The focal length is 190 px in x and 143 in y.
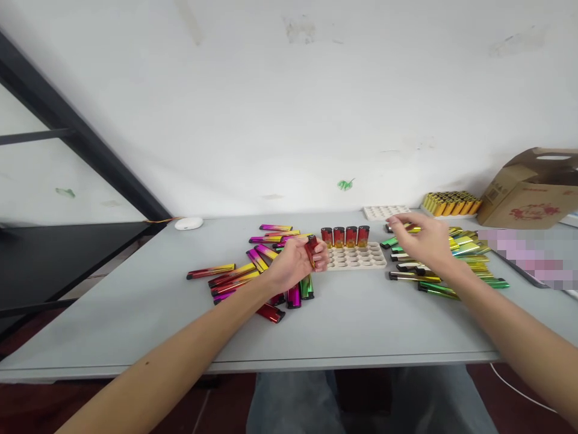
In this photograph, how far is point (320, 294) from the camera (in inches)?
12.00

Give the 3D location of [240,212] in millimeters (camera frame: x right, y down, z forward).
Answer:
(-127, -17, 562)

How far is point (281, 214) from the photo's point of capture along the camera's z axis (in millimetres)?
538

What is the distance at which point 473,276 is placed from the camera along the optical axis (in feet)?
0.681

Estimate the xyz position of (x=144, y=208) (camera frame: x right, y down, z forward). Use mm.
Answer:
(-364, -30, 582)

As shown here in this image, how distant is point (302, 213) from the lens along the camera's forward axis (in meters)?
0.532

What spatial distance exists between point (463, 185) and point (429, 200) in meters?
0.100

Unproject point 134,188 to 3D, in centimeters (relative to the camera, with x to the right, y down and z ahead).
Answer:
(-36.4, -9.2, 54.8)

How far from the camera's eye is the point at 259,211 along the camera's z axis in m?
0.549

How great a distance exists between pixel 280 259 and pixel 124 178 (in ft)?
1.619

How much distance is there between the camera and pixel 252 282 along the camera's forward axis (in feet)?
0.884

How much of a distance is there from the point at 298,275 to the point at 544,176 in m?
0.586

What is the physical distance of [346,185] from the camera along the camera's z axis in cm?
46.9

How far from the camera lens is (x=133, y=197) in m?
0.559

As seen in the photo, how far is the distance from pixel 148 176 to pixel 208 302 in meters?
0.427

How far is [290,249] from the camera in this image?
10.62 inches

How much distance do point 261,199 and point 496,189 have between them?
561mm

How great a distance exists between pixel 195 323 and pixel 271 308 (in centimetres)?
9.5
